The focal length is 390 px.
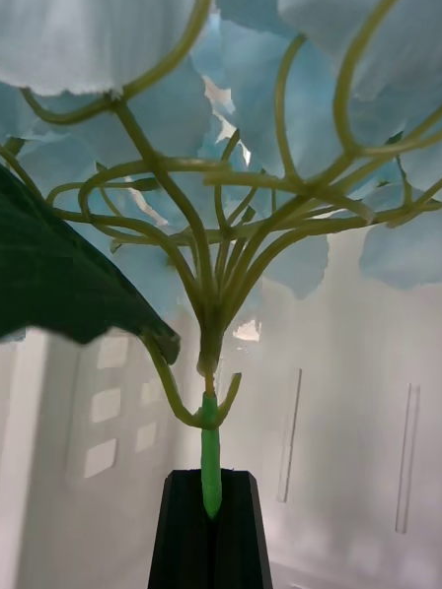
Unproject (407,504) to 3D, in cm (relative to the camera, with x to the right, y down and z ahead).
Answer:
(9.6, 10.9, 20.1)

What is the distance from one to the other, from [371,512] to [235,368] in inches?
4.09

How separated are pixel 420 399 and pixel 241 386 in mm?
96

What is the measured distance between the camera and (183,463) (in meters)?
0.237

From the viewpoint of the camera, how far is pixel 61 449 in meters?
0.164

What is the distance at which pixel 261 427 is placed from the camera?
0.738ft

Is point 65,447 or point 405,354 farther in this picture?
point 405,354

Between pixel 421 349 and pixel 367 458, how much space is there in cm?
6.5

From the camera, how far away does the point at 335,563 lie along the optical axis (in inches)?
8.18

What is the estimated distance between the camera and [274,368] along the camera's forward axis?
22.5cm

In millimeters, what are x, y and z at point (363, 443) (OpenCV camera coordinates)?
(76, 80, 209)

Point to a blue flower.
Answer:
[274, 121]

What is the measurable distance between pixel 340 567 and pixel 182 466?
0.101 meters

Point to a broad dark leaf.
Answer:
(47, 269)

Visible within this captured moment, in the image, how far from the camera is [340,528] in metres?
0.209

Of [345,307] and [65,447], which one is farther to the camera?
[345,307]

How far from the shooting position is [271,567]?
214 mm

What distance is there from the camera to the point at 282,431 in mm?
221
